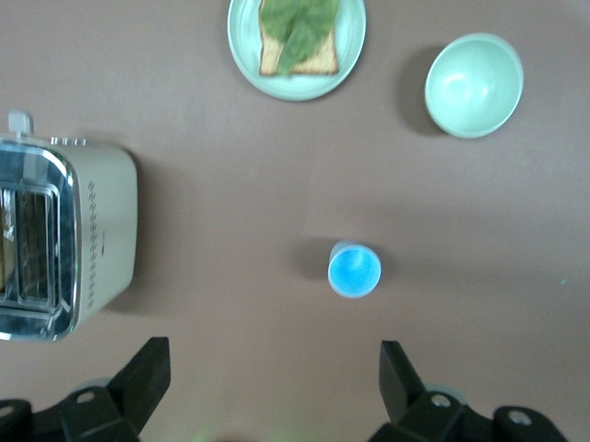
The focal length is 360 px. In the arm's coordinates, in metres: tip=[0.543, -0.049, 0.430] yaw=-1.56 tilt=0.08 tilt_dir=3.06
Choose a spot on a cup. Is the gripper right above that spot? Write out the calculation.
Cup: at (355, 266)
Where the gripper would land: (293, 219)
Gap right in the picture ≈ 0.101 m
Gap up in the picture ≈ -0.078 m
Picture right, in the arm's axes = (cos(yaw), sin(yaw)) = (cos(-1.56), sin(-1.56)) = (0.011, -1.000)
Picture up, in the arm's axes = (-sin(yaw), cos(yaw)) = (1.000, 0.011)
Move = gap right · picture right + gap up · picture up = 0.101 · (0.011, -1.000) + (-0.078) · (1.000, 0.011) = (-0.077, -0.102) m
Goal = tip + move = (0.543, -0.049) + (-0.077, -0.102) = (0.466, -0.151) m
Length of the move = √((-0.077)² + (-0.102)²) = 0.128 m
Lined up (within 0.02 m)? 0.128 ≥ 0.02, so no
